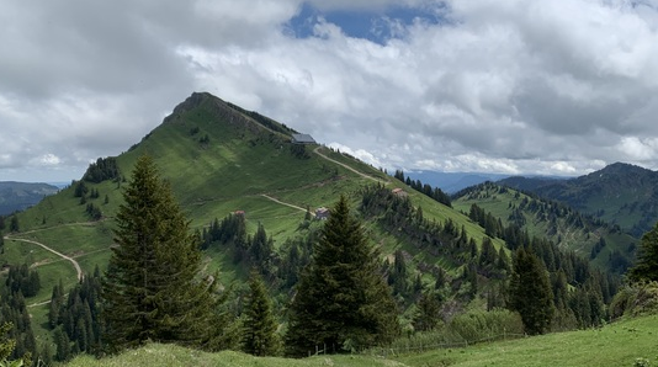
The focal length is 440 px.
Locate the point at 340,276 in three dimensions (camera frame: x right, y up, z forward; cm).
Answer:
(140, -1031, 4869)

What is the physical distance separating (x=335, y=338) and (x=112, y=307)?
22291 mm

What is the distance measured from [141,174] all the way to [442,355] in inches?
1283

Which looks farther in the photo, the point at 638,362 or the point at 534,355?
the point at 534,355

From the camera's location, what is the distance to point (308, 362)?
103 ft

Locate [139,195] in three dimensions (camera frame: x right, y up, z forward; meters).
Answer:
(-14.58, -0.98, 36.23)

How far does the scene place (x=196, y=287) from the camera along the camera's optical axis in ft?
129

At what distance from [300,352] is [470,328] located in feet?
73.9

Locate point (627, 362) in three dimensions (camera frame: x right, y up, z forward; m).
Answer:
(19.42, -11.69, 26.76)

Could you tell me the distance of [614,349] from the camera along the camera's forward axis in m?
30.5

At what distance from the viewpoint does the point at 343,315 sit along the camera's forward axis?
48004 millimetres

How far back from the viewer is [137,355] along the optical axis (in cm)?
2093

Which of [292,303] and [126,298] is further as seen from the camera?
[292,303]

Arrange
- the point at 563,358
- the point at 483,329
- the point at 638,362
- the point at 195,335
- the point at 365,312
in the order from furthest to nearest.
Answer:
the point at 483,329 > the point at 365,312 > the point at 195,335 > the point at 563,358 > the point at 638,362

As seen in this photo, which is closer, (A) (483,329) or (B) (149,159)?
(B) (149,159)

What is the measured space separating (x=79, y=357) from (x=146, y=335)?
59.3 feet

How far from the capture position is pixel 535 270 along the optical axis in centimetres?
7428

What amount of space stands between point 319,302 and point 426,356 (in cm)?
1276

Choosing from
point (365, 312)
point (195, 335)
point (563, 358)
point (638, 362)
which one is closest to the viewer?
point (638, 362)

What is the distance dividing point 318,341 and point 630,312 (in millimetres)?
36839

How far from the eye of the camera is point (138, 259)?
35.5 m

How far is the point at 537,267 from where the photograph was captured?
74782mm

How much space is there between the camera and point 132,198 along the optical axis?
118ft
